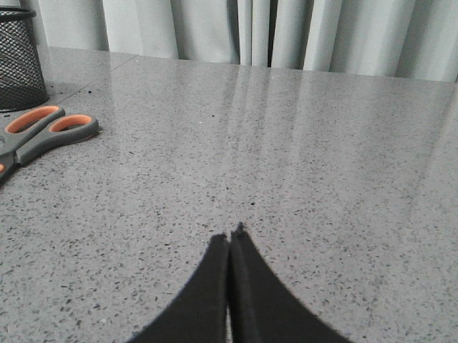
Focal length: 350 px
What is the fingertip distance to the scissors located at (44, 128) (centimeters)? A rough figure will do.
29
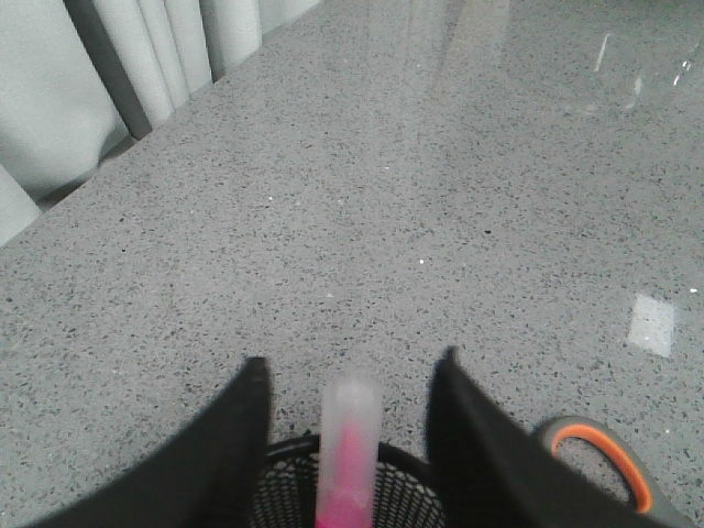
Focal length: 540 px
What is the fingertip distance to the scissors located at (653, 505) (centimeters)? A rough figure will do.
19
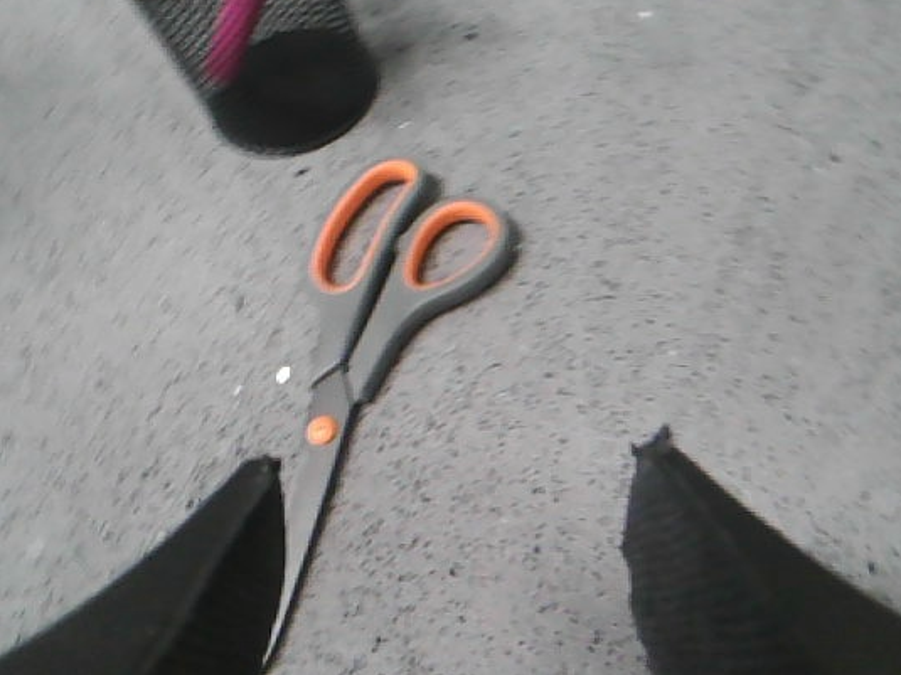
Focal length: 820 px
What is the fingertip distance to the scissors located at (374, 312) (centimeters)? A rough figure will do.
19
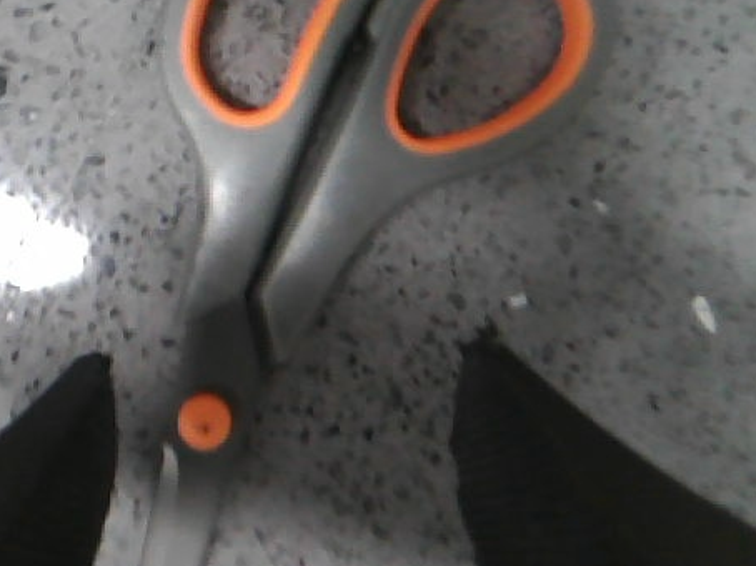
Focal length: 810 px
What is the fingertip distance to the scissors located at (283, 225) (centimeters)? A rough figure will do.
4
